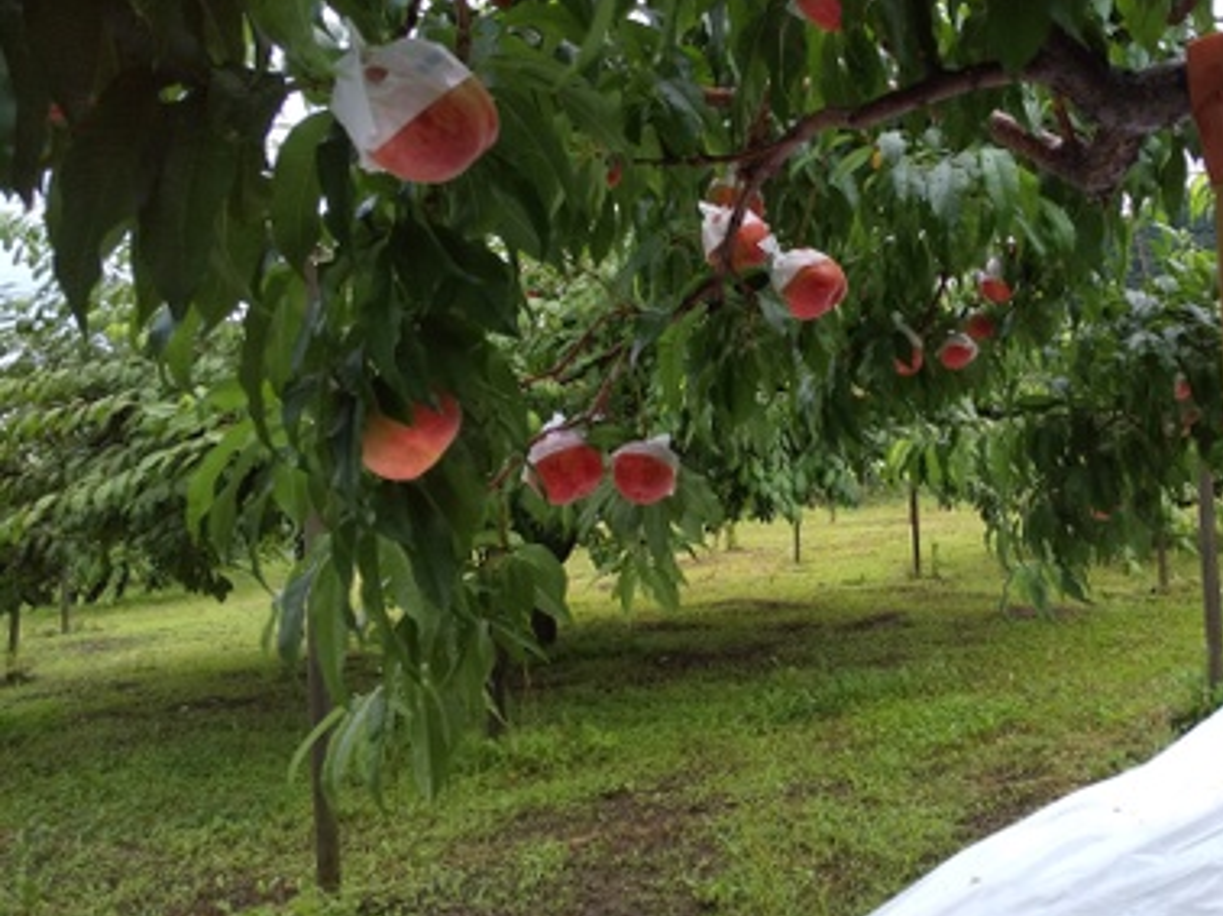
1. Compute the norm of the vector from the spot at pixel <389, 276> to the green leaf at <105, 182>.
In the real scene, the spot at pixel <389, 276> and the green leaf at <105, 182> are separated by 340 mm, point to point.
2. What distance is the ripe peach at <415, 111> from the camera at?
Measured from the camera, the ripe peach at <415, 111> is 1089 mm away.
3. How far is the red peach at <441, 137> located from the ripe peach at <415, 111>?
Measured point to point, the red peach at <441, 137> and the ripe peach at <415, 111> are 43 mm apart.
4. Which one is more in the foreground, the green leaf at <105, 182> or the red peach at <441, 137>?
Between the green leaf at <105, 182> and the red peach at <441, 137>, the lens is nearest to the green leaf.
